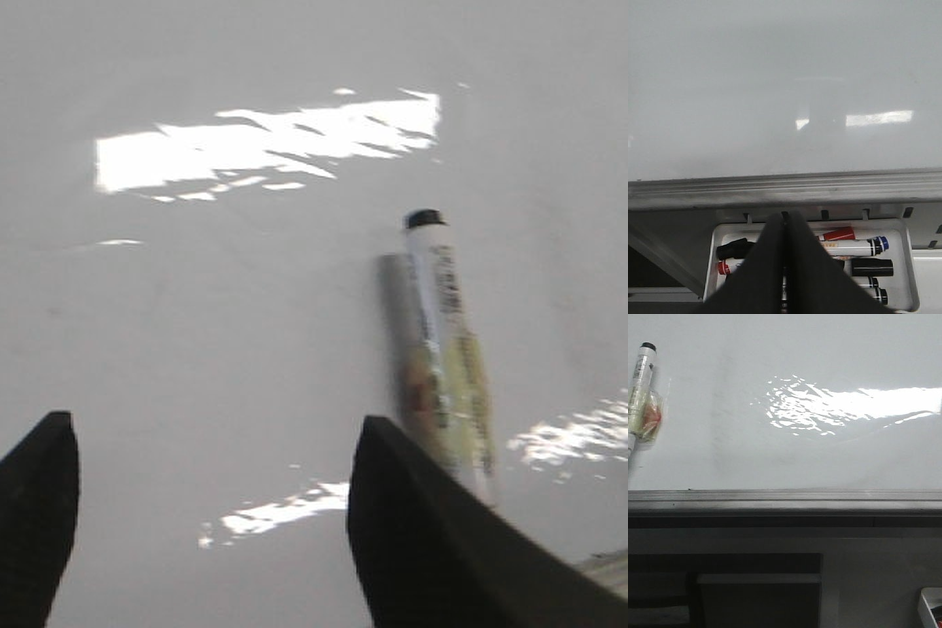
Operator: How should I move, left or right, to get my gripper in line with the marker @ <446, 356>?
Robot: Right.
